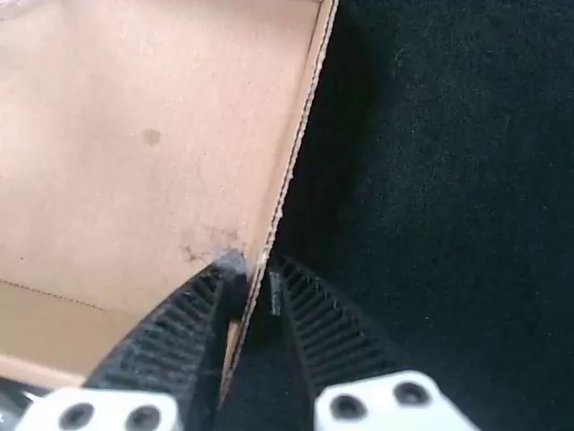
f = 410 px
camera depth of the spot at pixel x=49, y=414: 0.072 m
the spot at pixel x=520, y=144 distance from lens: 0.162 m
the spot at pixel x=365, y=246 distance from the spot at pixel x=303, y=304: 0.059 m
